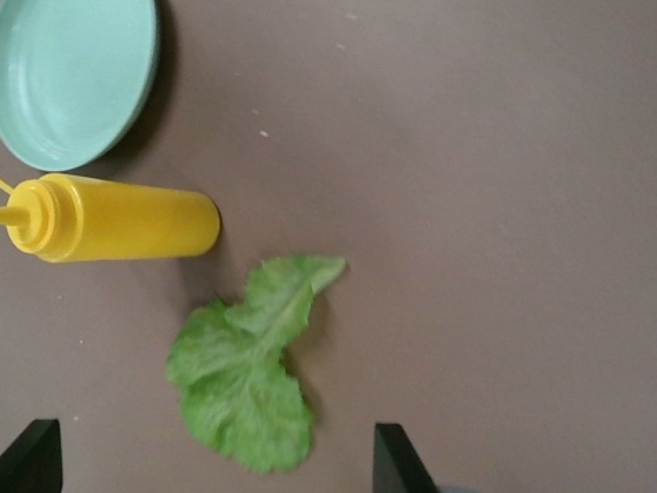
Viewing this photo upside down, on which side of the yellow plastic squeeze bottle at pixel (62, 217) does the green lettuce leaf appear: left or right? left
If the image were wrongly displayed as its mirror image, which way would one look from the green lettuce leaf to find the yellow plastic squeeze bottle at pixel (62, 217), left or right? right
